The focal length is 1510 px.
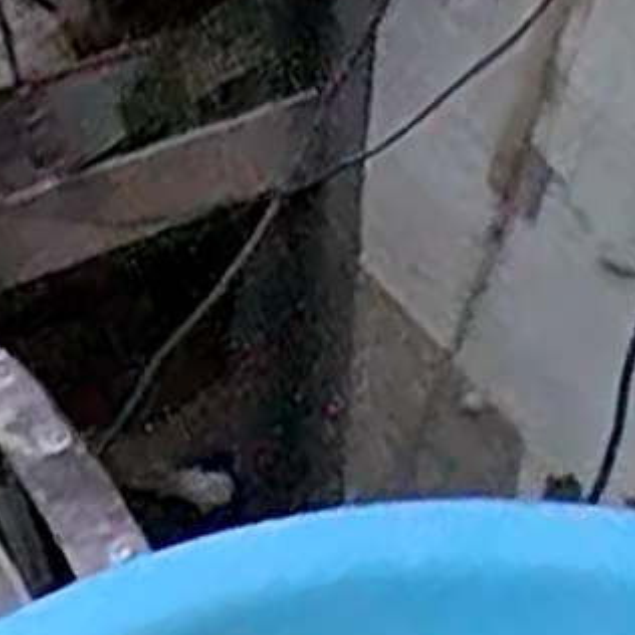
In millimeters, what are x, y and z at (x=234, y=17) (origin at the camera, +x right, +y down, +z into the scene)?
(-62, -224, 1114)

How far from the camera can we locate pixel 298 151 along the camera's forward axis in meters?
1.220

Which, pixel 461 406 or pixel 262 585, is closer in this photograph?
pixel 262 585

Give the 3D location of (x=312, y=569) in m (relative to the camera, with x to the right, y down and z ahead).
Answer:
(-0.002, 0.077, 0.472)

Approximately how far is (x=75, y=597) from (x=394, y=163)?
845 mm

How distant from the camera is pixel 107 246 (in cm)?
119.8

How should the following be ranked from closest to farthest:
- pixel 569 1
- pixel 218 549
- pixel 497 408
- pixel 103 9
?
pixel 218 549
pixel 569 1
pixel 103 9
pixel 497 408

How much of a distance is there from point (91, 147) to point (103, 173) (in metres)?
0.026

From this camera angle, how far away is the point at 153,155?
3.810ft

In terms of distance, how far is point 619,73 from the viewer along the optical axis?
0.949 m

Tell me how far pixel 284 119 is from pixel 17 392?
42.6cm

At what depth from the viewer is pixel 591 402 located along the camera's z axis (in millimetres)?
1133

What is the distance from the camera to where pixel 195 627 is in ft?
1.515

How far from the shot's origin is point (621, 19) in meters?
0.917

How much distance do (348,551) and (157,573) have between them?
0.060 metres

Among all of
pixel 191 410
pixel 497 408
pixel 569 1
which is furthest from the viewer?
pixel 191 410

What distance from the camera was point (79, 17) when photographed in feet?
3.563

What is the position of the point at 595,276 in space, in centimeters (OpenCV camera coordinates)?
(19.4, -2.9, 107.0)

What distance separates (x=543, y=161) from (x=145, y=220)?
1.067 ft

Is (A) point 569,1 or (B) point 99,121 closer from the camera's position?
(A) point 569,1

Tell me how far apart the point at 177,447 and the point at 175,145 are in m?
0.317

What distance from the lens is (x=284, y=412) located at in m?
1.370

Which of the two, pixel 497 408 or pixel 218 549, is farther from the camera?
pixel 497 408
